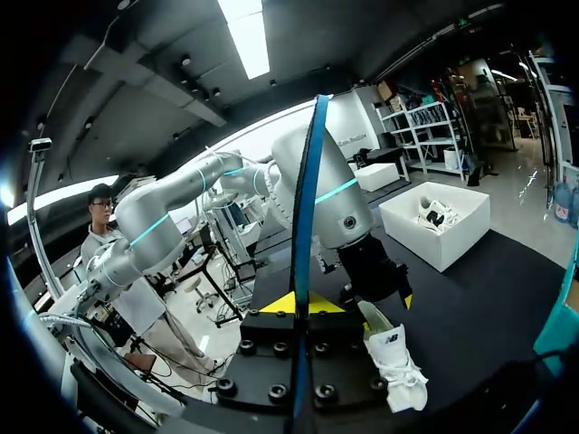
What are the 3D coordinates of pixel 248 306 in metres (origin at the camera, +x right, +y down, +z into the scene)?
(-0.618, 0.943, 1.933)

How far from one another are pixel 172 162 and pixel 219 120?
184.9 cm

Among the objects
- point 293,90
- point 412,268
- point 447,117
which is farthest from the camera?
point 293,90

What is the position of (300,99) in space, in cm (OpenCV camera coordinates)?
(-6.0, -309.0, 403.8)

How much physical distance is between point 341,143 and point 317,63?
2.158 m

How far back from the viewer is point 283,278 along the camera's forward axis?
2.757ft

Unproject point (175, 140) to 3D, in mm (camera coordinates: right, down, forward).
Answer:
(-3503, -2239, 3976)

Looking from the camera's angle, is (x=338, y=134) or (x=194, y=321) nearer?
(x=194, y=321)

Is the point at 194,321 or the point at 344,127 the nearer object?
the point at 194,321

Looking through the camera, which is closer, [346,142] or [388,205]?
[388,205]

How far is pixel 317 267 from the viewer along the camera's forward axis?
81.8 centimetres

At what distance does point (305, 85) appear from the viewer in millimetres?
3918

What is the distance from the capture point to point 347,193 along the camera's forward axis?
0.837 ft

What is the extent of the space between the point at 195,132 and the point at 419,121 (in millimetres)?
5286

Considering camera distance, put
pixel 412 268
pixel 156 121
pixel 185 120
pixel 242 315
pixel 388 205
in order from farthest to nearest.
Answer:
1. pixel 185 120
2. pixel 156 121
3. pixel 242 315
4. pixel 388 205
5. pixel 412 268

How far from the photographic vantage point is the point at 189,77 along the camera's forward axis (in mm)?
1961

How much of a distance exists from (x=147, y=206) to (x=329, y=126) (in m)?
4.779

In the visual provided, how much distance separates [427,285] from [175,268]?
5.730m

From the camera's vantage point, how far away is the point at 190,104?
231.9cm

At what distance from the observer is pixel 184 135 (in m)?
3.986

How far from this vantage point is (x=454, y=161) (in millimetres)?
2429

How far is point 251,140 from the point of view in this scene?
4.345 meters

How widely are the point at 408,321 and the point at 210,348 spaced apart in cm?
203.2
